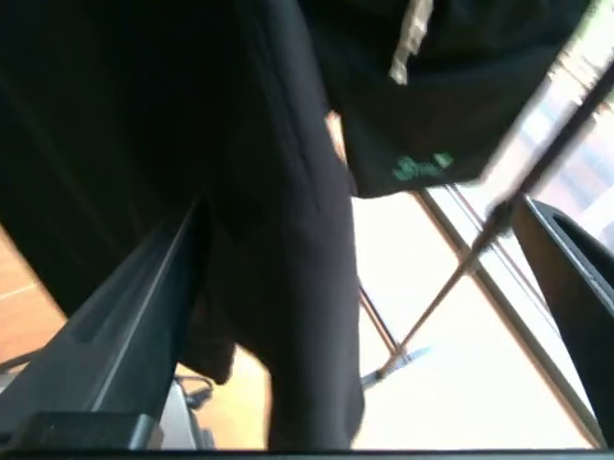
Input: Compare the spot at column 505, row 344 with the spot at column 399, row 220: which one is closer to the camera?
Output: The spot at column 505, row 344.
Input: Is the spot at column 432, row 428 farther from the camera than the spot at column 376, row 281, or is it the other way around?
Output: The spot at column 376, row 281.
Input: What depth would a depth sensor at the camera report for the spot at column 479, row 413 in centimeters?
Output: 108.7 cm.
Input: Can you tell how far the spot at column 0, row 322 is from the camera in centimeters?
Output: 115.2 cm.
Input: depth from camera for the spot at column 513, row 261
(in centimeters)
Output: 128.4 cm.
